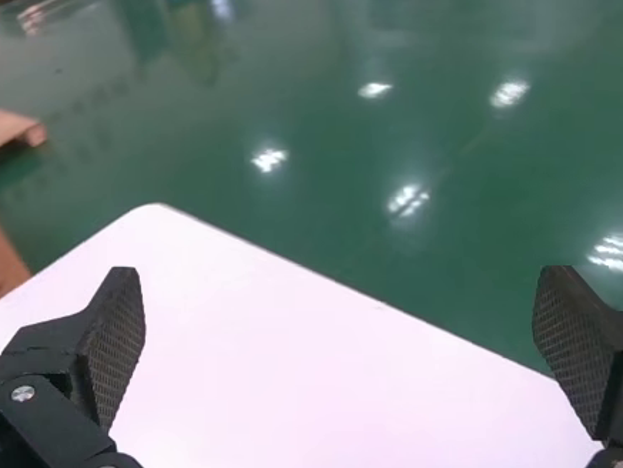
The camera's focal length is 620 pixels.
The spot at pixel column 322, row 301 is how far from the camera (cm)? Estimated at 70.2 cm.
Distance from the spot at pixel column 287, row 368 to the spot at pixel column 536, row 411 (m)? Roughly 0.245 m in a straight line.
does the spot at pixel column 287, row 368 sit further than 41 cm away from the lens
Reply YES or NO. YES
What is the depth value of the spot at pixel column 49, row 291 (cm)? About 86.3 cm from the camera.
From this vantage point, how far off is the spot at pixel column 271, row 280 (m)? I'd estimate 0.752 m.
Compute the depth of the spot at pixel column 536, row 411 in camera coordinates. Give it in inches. The depth is 21.0 in.
